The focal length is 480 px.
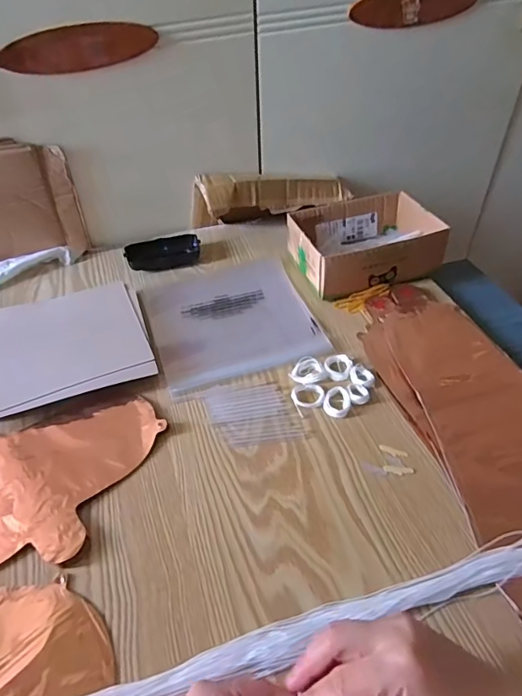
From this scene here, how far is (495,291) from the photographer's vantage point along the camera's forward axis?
26.95 inches

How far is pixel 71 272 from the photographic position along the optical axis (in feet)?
2.342

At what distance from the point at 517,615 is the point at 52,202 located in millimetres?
727

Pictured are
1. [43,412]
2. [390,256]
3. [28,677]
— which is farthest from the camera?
[390,256]

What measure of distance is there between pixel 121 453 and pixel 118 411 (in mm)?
55

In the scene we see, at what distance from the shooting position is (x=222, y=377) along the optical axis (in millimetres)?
560

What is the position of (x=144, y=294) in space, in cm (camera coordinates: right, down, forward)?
(-16.4, -7.6, 66.4)

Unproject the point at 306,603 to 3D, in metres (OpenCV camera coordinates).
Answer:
(0.036, 0.205, 0.391)

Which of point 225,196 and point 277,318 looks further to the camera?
point 225,196

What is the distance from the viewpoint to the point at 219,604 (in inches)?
15.40

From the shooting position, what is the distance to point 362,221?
0.724 m

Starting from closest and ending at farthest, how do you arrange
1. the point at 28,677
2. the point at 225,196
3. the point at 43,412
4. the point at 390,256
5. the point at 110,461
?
1. the point at 28,677
2. the point at 110,461
3. the point at 43,412
4. the point at 390,256
5. the point at 225,196

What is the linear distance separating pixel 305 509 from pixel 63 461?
0.808 ft

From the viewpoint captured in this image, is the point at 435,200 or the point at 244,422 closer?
the point at 244,422

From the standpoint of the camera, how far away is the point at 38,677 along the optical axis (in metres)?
0.355

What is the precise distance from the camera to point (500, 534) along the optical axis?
0.429 meters

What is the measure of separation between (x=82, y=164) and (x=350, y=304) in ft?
1.417

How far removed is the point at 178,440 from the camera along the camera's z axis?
498 millimetres

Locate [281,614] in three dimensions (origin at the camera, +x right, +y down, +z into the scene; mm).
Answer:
(15, 211, 384)

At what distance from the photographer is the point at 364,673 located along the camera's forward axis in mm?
266

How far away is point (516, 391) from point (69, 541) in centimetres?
47.6

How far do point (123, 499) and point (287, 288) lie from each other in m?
0.350

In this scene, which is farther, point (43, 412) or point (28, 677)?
point (43, 412)
